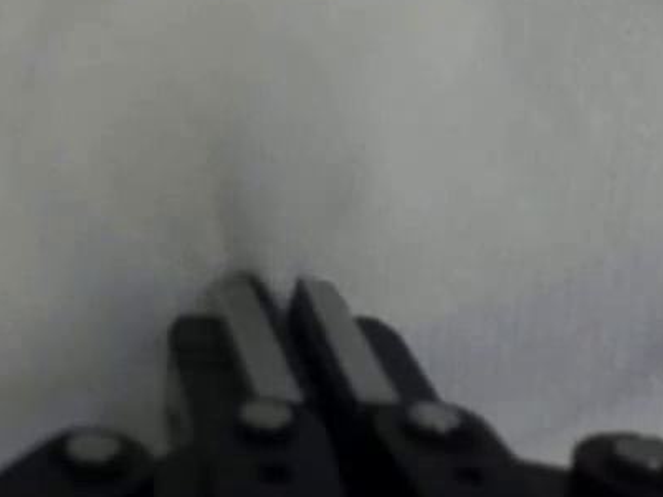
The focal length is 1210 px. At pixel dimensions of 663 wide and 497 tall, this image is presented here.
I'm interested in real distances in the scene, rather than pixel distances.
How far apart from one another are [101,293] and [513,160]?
0.194 feet

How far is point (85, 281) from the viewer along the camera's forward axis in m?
0.170

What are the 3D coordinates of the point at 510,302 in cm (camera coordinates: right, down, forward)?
(2.4, 0.7, 17.7)

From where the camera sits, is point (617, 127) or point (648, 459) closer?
point (648, 459)

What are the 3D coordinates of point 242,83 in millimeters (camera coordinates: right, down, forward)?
(-12, -23, 166)

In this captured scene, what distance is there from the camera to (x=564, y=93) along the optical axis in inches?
6.85

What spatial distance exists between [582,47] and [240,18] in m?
0.046

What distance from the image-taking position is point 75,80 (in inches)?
6.45

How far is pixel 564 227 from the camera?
0.176 meters

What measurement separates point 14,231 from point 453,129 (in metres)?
0.062

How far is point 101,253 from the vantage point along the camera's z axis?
0.169 meters

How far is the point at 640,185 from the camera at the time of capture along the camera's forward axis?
0.579ft

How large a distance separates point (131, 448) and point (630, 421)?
89 millimetres

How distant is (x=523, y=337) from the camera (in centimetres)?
17.9

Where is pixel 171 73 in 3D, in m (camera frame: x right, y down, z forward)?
(-0.022, -0.024, 0.165)

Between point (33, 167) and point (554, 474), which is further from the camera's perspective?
point (33, 167)

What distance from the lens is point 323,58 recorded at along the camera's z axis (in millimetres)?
168

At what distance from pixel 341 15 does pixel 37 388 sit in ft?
0.224

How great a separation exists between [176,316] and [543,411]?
2.10 inches

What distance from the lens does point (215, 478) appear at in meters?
0.120
